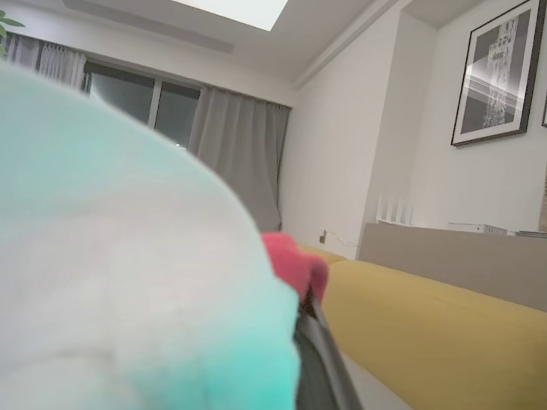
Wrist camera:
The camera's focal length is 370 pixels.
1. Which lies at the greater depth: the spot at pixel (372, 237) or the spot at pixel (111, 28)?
The spot at pixel (111, 28).
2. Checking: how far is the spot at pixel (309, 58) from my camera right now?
3.67 meters.
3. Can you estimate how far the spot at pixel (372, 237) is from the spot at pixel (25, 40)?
3.69 meters.
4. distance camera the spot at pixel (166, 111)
4.14 meters.
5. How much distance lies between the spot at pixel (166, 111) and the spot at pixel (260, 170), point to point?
1.28 meters.
